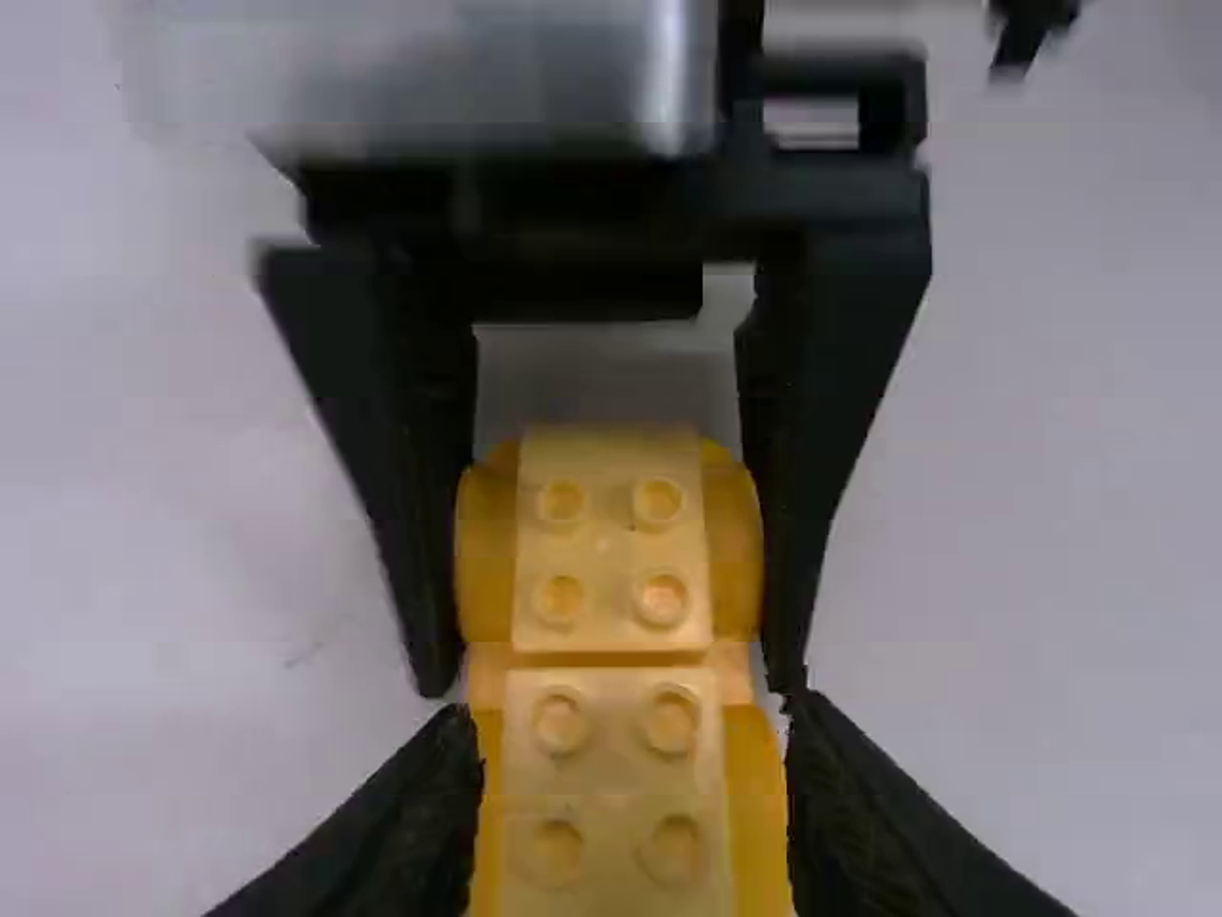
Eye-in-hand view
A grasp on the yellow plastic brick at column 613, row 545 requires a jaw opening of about 3.2 cm.
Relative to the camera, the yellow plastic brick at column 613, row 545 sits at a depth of 12.5 cm.
